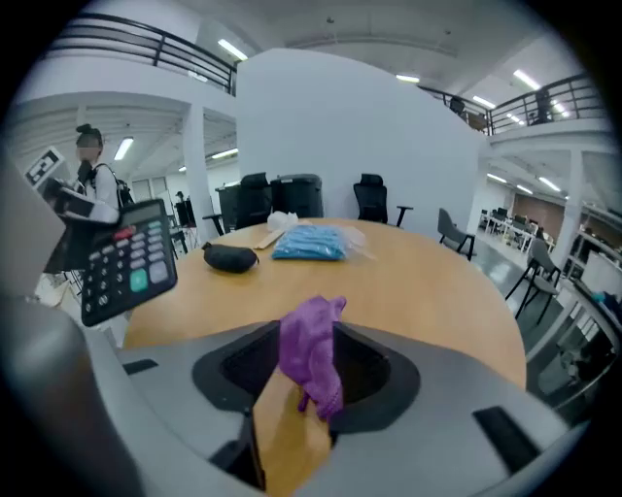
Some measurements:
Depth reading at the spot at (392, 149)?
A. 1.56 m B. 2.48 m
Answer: A
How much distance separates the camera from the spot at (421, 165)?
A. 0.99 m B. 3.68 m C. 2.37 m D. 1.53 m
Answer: D
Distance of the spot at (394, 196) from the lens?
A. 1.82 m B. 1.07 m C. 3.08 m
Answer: A
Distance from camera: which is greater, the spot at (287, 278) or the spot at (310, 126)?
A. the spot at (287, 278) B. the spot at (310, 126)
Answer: B
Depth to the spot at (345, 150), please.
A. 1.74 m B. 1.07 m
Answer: A
